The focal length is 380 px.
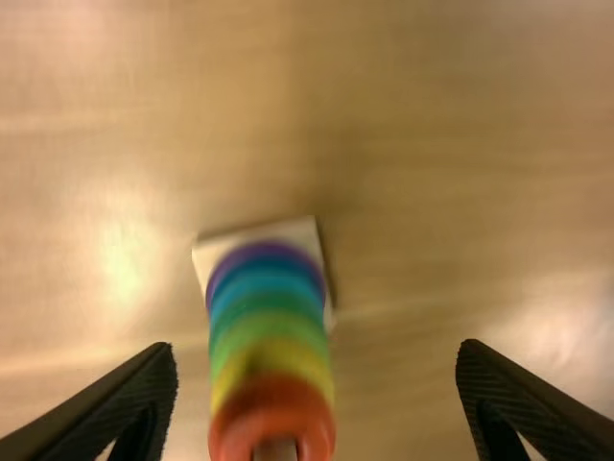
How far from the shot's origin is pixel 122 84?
0.230 m

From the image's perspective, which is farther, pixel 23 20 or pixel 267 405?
pixel 23 20

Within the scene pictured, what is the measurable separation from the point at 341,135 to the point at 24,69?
197 millimetres

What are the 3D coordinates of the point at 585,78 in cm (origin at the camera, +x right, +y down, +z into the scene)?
(20.4, -11.2, 27.5)

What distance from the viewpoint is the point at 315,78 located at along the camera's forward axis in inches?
9.71

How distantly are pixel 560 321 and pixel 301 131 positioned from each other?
0.280 metres

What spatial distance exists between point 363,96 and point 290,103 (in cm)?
5.0

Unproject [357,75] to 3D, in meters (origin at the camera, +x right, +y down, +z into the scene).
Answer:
(0.032, -0.102, 0.250)

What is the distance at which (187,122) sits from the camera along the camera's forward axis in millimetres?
241

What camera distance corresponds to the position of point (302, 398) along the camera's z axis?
13.3 cm

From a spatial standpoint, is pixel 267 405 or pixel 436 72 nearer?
pixel 267 405

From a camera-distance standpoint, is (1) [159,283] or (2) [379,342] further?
(2) [379,342]

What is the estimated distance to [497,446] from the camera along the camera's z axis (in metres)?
0.066

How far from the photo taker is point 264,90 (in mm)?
244

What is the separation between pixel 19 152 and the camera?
9.09 inches

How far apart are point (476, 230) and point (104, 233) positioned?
27.2 centimetres

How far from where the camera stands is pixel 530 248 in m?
0.304

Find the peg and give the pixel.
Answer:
(275, 448)
